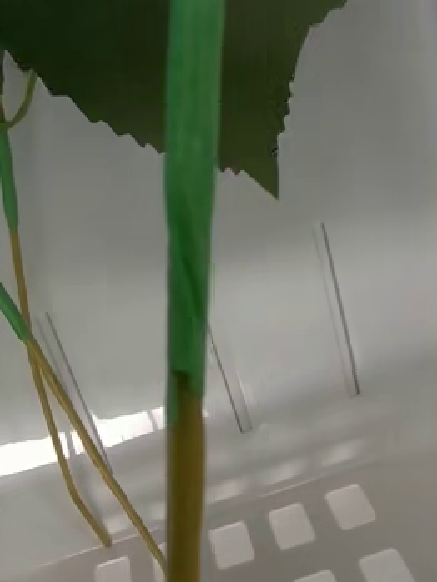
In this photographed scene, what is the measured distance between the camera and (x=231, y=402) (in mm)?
269

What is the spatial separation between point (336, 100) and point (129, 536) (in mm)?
195

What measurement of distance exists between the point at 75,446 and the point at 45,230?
90 mm

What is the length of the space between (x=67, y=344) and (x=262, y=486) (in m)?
0.104

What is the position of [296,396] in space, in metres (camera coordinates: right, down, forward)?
(0.032, 0.044, 0.273)

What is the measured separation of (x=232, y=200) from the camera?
247 mm

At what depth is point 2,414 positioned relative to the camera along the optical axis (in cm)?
25.7

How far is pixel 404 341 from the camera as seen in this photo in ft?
0.895

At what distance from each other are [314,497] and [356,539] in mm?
29

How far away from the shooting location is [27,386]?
255mm

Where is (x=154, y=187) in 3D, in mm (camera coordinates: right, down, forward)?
(-23, -37, 241)

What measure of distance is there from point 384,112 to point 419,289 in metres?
0.070

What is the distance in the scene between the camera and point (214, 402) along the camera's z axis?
268mm

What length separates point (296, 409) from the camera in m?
0.274

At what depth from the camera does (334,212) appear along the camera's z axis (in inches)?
10.01

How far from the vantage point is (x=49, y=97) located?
226mm

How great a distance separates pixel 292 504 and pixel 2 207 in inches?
6.51

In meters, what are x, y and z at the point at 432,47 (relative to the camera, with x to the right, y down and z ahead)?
(0.074, -0.084, 0.242)
